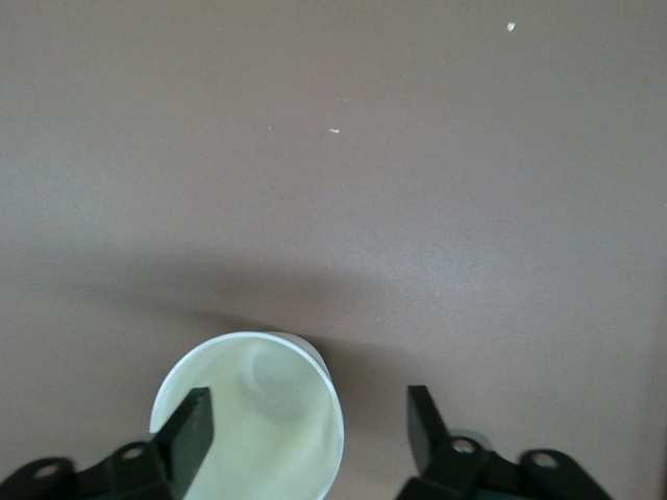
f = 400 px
Give me the depth of point [296, 406]. In inches, please. Don't use digits. -> nine inches
distance from camera to point [190, 276]? In inches, please. Don't use digits. -> nine inches
Roughly how far is point [461, 320] from point [296, 406] in the actual scene? In inches, please. Don't use digits. -> four inches
Is the camera more than 6 inches away from point [461, 320]? -> yes
Would you say point [523, 281] lies more than 20 inches from where the camera is? -> no
Give me the depth of point [491, 235]. In inches, please. Don't use digits. -> nine inches
